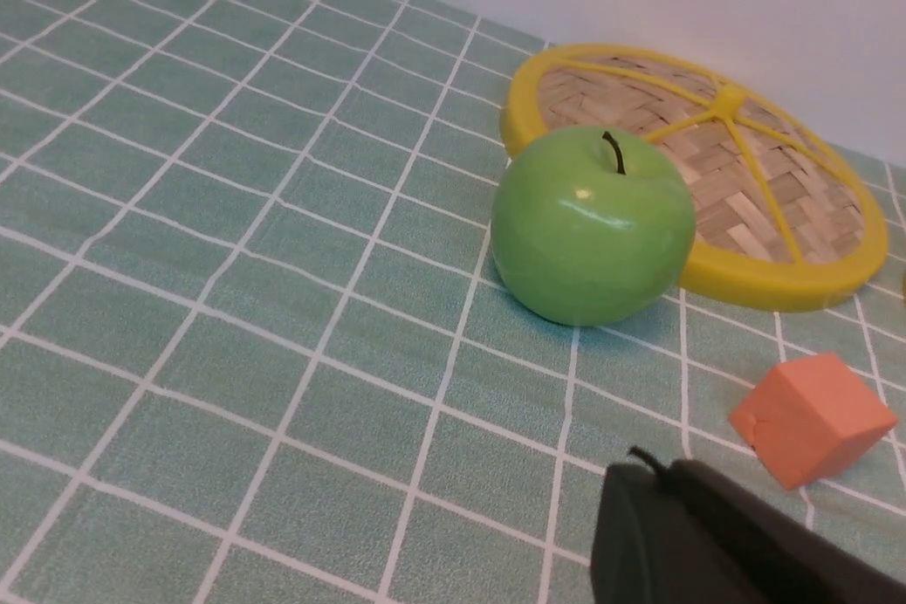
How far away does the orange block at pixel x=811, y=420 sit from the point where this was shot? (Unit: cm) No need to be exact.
Approximately 29 centimetres.
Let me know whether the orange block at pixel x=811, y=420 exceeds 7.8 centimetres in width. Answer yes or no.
No.
